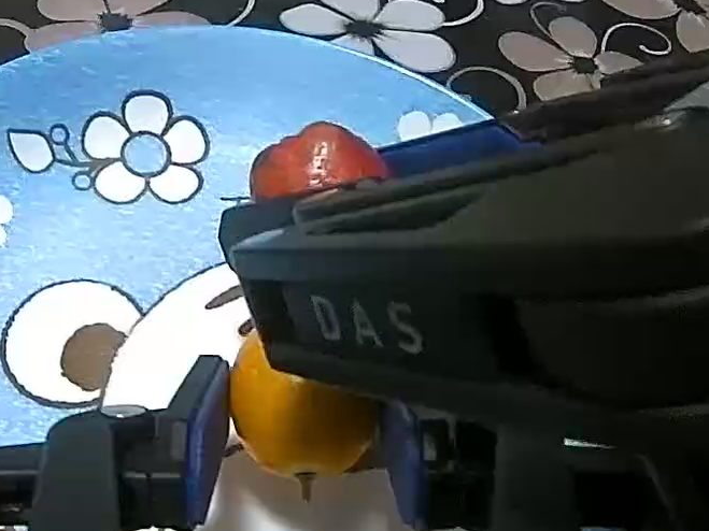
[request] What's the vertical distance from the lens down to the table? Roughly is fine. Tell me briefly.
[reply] The camera is at 18cm.
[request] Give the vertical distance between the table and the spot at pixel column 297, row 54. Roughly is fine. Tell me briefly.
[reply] Its height is 3cm.
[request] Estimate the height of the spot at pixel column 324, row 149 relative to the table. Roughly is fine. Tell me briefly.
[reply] Its height is 6cm.
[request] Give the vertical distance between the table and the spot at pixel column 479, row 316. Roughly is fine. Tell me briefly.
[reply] It's 12cm up.
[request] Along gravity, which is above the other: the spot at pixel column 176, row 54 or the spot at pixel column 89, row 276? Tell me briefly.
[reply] It's the spot at pixel column 176, row 54.
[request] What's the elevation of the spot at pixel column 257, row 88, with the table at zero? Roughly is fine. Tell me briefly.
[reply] Its height is 2cm.
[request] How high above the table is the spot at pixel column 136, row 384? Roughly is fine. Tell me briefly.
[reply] Its height is 0cm.
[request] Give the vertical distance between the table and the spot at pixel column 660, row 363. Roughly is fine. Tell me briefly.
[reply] Its height is 13cm.
